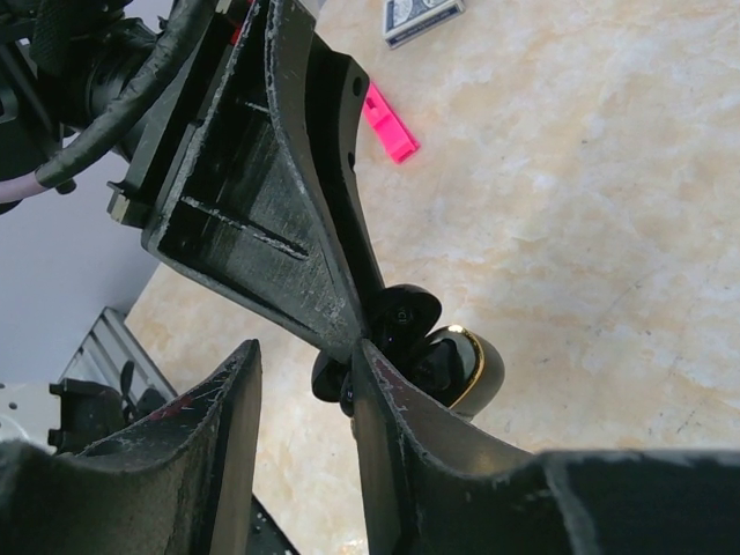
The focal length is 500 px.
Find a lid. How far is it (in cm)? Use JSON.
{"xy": [406, 312], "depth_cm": 16.0}
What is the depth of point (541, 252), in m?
0.38
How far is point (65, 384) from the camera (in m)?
0.43
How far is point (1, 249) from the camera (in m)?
0.63
